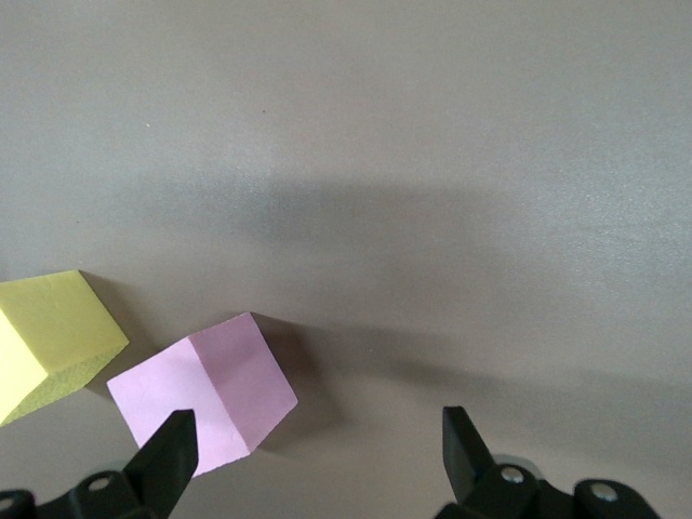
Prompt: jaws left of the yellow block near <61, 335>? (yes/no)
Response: No

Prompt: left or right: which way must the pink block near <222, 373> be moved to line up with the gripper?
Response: Right

